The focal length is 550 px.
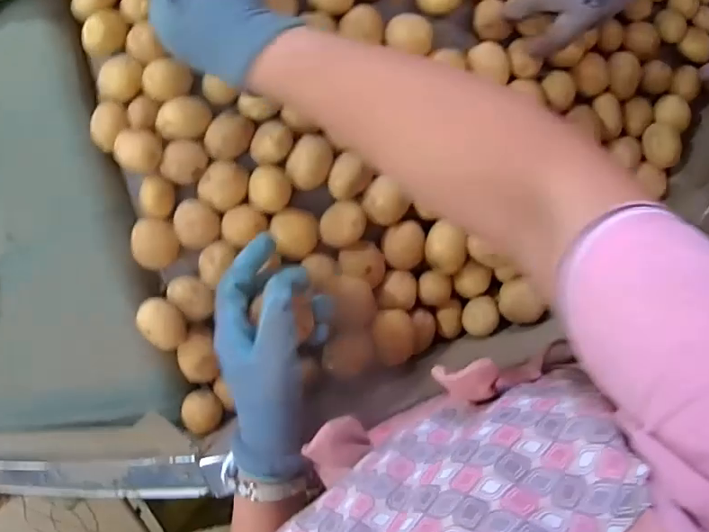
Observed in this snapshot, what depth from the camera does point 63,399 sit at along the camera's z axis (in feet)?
1.93

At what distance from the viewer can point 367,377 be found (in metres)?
0.50

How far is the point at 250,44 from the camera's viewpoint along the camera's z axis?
1.125 ft

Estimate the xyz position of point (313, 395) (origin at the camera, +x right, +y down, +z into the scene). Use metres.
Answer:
(-0.038, 0.122, 0.509)

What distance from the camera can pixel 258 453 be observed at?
0.40m

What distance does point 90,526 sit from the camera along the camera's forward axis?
1952mm

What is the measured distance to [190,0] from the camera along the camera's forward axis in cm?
35.4

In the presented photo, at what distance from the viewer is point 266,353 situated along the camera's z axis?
1.287 ft

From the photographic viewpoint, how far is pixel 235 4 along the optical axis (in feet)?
1.14

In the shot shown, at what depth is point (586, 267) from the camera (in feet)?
0.80
